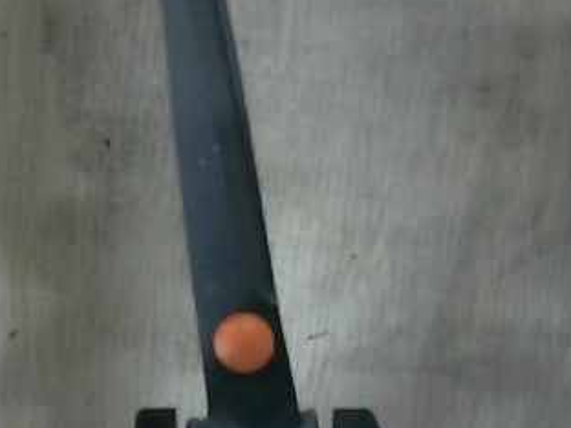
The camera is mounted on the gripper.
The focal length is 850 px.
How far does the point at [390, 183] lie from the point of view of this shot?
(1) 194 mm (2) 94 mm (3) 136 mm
1

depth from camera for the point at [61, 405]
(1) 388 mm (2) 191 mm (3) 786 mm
2

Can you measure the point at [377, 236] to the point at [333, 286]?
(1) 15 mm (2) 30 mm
1

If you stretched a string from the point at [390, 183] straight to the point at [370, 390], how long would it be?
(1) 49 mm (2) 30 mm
1

